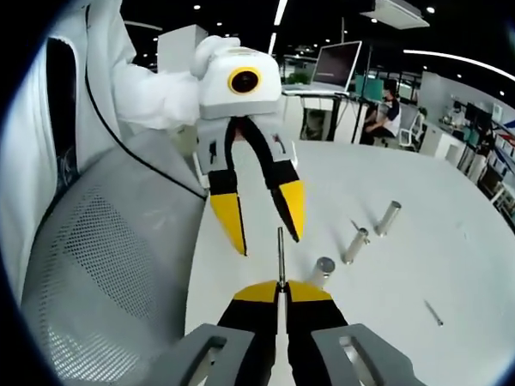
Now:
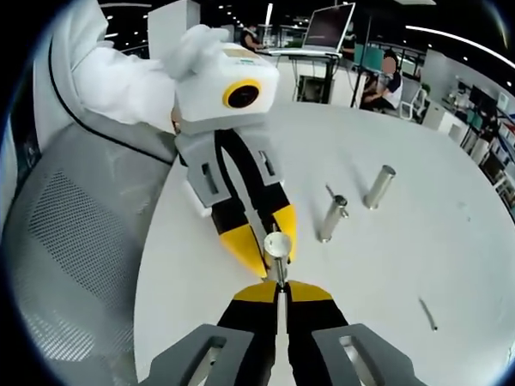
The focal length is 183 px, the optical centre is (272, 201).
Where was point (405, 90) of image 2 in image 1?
[404, 117]
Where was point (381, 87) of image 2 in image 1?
[381, 116]
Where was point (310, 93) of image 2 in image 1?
[313, 124]
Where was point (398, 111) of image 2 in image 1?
[398, 138]
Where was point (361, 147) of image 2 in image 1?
[370, 183]
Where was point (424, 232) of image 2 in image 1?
[426, 251]
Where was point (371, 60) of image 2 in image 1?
[371, 91]
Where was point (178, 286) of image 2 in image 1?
hidden
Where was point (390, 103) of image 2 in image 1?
[390, 131]
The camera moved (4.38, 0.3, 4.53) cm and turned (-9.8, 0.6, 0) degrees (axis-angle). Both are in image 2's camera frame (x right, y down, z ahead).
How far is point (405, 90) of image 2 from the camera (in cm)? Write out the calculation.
Same point in image 1: (404, 117)
Lens distortion: too large to triangulate
Depth by eye ≈ 164.3 cm
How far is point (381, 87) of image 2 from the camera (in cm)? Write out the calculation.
Same point in image 1: (381, 116)
Lens distortion: too large to triangulate
Depth by eye ≈ 161.1 cm
